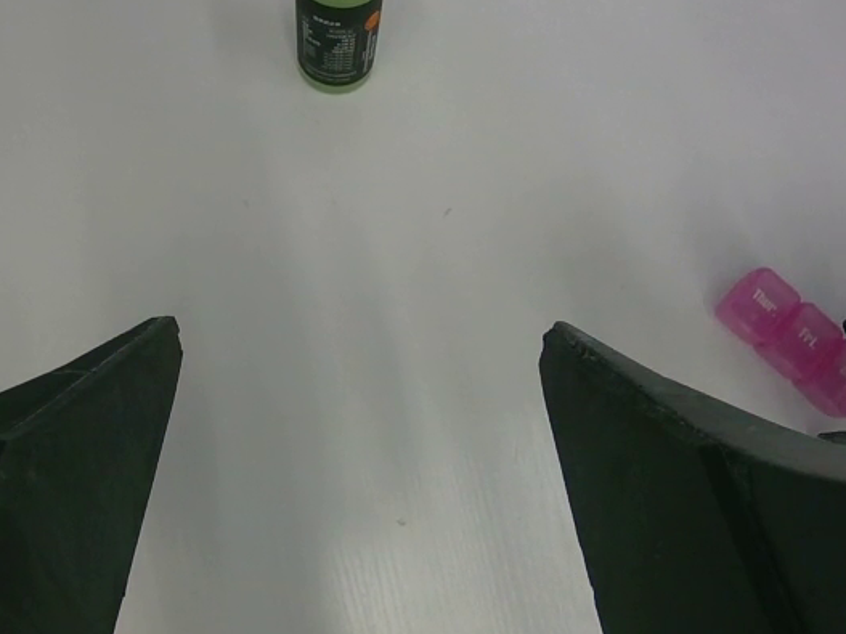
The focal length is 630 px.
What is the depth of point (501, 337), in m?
0.358
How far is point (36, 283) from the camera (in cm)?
35.2
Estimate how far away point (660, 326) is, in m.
0.366
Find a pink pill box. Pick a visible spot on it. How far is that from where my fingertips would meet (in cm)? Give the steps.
Where the fingertips would meet: pixel (355, 338), depth: about 14.9 cm
Pink pill box: pixel (763, 308), depth: about 34.9 cm
Ahead = object depth - fingertip depth = 34.9 - 14.9 = 20.0 cm
Right of the fingertips: about 23.1 cm
Down from the fingertips: about 1.0 cm
Distance = sqrt(ahead^2 + right^2 + down^2) = sqrt(20.0^2 + 23.1^2 + 1.0^2) = 30.6 cm
